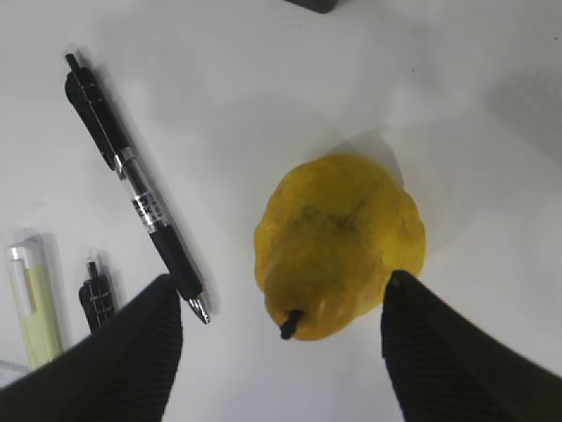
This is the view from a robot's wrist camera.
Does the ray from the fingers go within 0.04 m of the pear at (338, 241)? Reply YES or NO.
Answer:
YES
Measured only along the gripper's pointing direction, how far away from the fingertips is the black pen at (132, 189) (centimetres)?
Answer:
~9.8 cm
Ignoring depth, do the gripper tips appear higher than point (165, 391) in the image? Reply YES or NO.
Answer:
YES
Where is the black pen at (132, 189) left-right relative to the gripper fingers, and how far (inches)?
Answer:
Left: 2.8 in
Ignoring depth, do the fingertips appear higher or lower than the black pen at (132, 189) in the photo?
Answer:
Lower
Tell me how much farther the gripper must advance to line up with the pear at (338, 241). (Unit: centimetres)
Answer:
~2.8 cm
